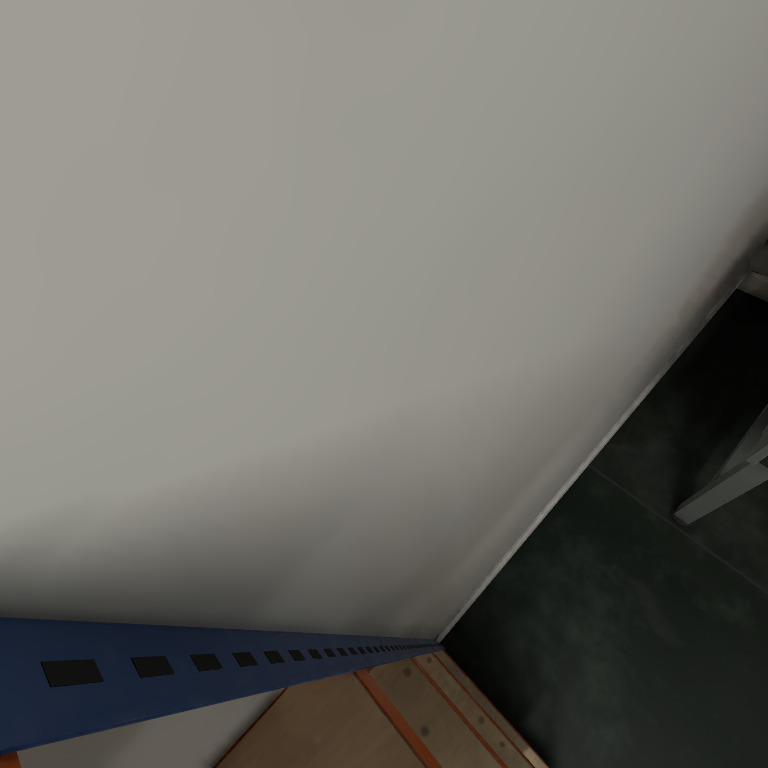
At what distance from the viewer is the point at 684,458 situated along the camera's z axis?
5.192ft

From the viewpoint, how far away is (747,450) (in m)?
1.35

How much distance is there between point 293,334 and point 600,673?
5.299 feet

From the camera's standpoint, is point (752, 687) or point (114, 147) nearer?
point (114, 147)

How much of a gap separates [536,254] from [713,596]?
162.0cm

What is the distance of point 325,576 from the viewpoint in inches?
12.33

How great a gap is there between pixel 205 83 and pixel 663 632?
1735mm

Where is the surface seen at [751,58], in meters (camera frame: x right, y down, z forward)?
(0.263, -0.233, 0.321)

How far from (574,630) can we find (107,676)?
157.4 centimetres

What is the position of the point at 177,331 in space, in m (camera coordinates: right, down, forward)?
(-0.054, -0.014, 0.117)

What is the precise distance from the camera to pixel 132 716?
0.14m

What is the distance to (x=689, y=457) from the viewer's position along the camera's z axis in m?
1.58

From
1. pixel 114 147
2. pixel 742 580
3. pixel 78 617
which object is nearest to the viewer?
pixel 114 147

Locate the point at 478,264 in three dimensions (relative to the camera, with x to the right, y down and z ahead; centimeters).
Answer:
(4.4, -5.6, 21.1)

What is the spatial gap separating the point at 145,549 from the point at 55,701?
0.154ft

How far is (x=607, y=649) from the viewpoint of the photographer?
4.445 feet

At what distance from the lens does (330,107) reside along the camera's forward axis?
0.11 metres

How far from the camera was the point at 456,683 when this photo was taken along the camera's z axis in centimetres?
98.9

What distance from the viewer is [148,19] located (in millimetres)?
77

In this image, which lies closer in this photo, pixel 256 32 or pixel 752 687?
pixel 256 32

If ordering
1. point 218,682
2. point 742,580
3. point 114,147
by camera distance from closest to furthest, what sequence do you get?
1. point 114,147
2. point 218,682
3. point 742,580

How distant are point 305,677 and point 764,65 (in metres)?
0.56

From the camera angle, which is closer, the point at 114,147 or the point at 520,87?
the point at 114,147
